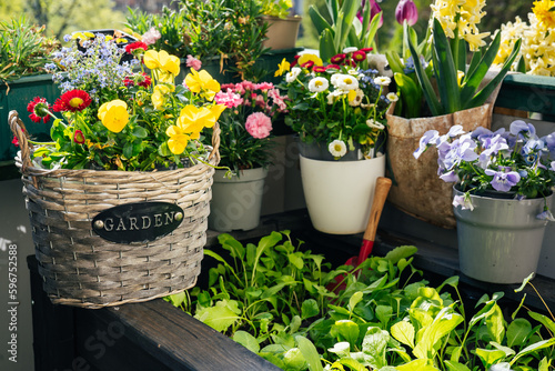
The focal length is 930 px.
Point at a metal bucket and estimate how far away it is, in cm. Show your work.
Position in the image: (500, 238)
Edge pixels: (460, 263), (552, 198)
Apparent span = √((552 − 460)² + (263 − 198)²) = 113 px
True span ≈ 16.8 cm
Depth = focal length × true span / apparent span = 930 × 16.8 / 113 = 138.3 cm
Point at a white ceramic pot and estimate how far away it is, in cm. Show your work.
Position in the image: (340, 192)
Edge pixels: (312, 223), (381, 156)
Apparent span = √((381 − 312)² + (223 − 156)²) = 96 px
True span ≈ 16.4 cm
Depth = focal length × true span / apparent span = 930 × 16.4 / 96 = 158.9 cm
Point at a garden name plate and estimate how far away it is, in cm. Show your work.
Position in the image: (138, 221)
Edge pixels: (92, 228), (182, 216)
Apparent span = √((182 − 92)² + (228 − 216)²) = 91 px
True span ≈ 12.3 cm
Depth = focal length × true span / apparent span = 930 × 12.3 / 91 = 125.7 cm
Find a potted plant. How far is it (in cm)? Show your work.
Position in the image: (119, 176)
Edge pixels: (108, 304), (134, 44)
Apparent span = √((134 − 108)² + (304 − 44)²) = 261 px
True span ≈ 35.4 cm
Depth = focal length × true span / apparent span = 930 × 35.4 / 261 = 126.1 cm
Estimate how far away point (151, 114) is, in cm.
127.3
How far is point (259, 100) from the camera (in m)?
1.622
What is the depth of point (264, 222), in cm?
168.8
